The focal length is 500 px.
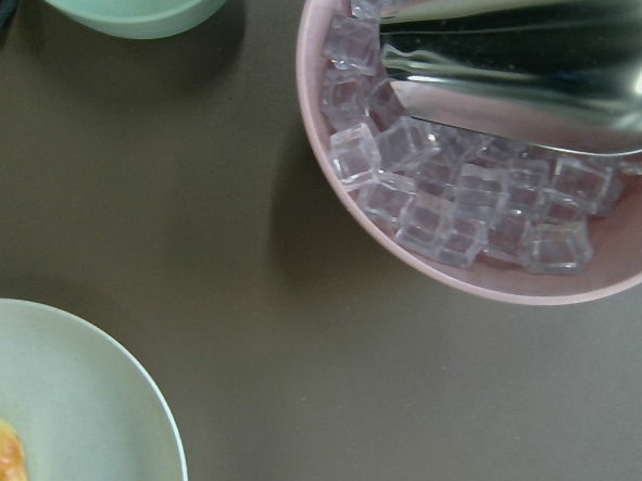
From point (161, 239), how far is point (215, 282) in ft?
0.14

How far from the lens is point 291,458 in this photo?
0.939ft

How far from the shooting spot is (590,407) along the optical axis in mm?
299

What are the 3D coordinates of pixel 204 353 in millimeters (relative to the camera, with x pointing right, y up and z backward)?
(-67, -65, -290)

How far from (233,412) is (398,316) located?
0.11 meters

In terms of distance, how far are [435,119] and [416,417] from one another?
6.65 inches

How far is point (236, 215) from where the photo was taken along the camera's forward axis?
0.983ft

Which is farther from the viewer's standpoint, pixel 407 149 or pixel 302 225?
pixel 302 225

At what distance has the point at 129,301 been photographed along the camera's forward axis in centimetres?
29.1

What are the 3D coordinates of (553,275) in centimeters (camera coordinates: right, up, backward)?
(11.5, -1.7, -24.7)

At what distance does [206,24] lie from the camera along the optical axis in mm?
312

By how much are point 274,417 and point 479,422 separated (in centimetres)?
12.0

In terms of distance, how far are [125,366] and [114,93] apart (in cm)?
16.2

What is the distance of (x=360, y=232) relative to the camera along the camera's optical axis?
11.92 inches

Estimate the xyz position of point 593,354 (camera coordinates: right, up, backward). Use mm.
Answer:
(165, -69, -302)

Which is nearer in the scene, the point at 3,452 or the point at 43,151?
the point at 3,452

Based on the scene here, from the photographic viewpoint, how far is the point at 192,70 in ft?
1.01

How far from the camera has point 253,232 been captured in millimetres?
299

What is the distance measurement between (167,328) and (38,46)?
0.621ft

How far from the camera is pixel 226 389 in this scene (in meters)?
0.29
